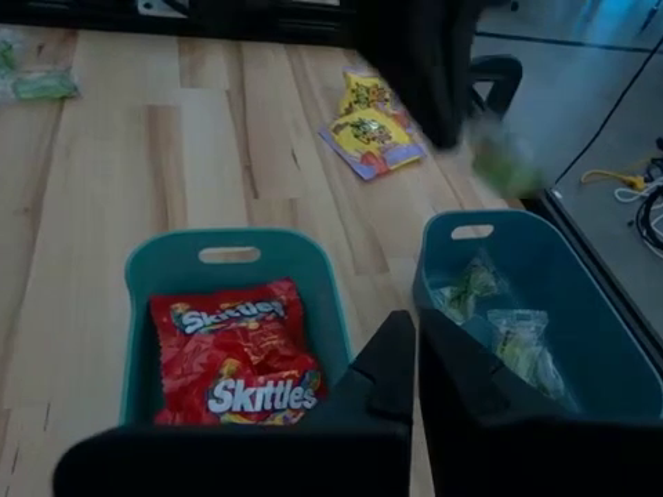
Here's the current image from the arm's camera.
The scene depth at the point at x=151, y=47 is 473 mm.
The distance from the camera to the point at x=274, y=334 is 243 mm.
Between the point at x=232, y=309 and the point at x=151, y=47, the distance is 348 mm.
The direct distance between the point at x=191, y=222 and the point at x=408, y=162 works out to 202 mm.
Seen from the camera, the point at x=408, y=162 lies at a depth of 416 mm.
Between the point at x=311, y=298 and the point at x=191, y=222, the object deeper in the scene is the point at x=191, y=222.
Between the point at x=311, y=298 and the point at x=537, y=239, the distance is 165 mm.
